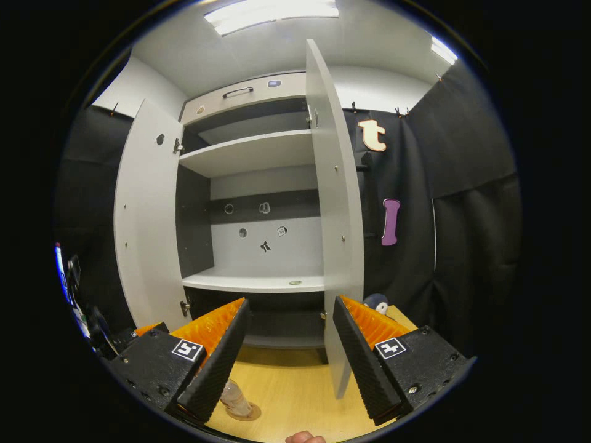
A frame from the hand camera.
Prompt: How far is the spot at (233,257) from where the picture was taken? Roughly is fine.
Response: Around 30 inches.

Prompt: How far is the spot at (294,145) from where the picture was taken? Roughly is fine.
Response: Around 20 inches.

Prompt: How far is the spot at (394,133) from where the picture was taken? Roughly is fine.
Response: Around 37 inches.

